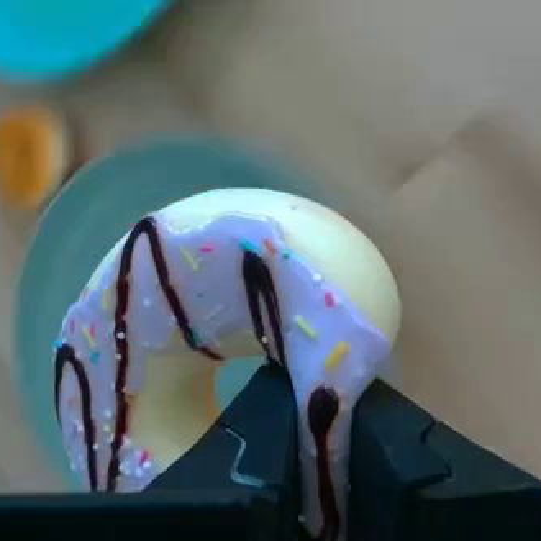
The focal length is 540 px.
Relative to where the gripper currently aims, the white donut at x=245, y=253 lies 1 inch left and 1 inch up.
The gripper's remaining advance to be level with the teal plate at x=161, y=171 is 6 inches.
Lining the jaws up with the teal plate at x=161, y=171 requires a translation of 2 inches left and 1 inch up.
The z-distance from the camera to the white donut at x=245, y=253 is 4 inches.
